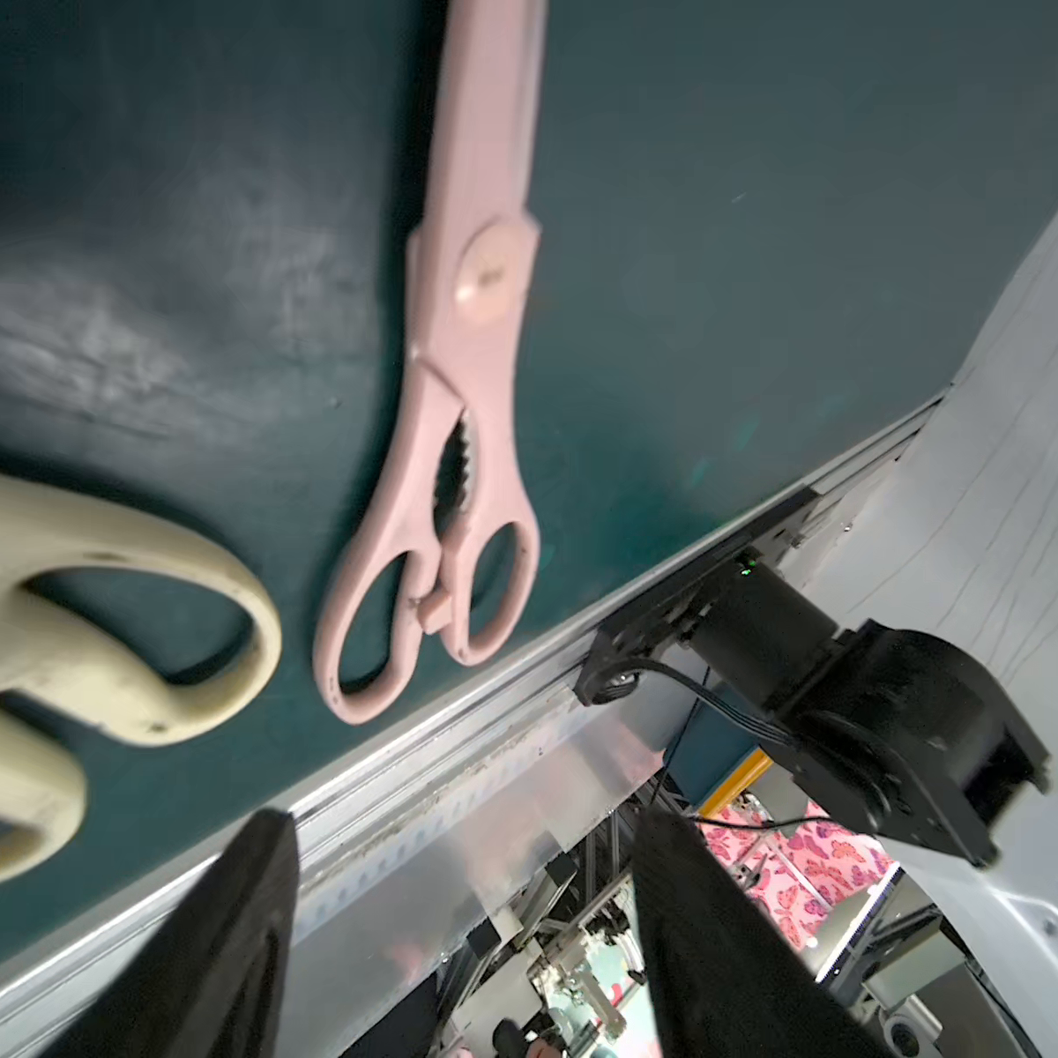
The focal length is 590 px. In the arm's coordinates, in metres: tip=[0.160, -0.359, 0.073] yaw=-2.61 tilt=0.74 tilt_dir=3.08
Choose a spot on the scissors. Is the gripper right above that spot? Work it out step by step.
Scissors: at (474, 240)
Spot straight below the gripper: (290, 572)
Error right in the image ≈ 0.043 m
Error up in the image ≈ 0.059 m
Image right, in the arm's axes = (cos(yaw), sin(yaw)) = (cos(-2.61), sin(-2.61)) = (-0.862, -0.507)
Image up, in the arm's axes = (-sin(yaw), cos(yaw)) = (0.507, -0.862)
Move = error right × image right + error up × image up = 0.043 × (-0.862, -0.507) + 0.059 × (0.507, -0.862) = (-0.007, -0.073) m
Goal = tip + move = (0.160, -0.359) + (-0.007, -0.073) = (0.153, -0.432) m
Distance to move = √((-0.007)² + (-0.073)²) = 0.073 m
Lined up (within 0.02 m)? 0.073 ≥ 0.02, so no
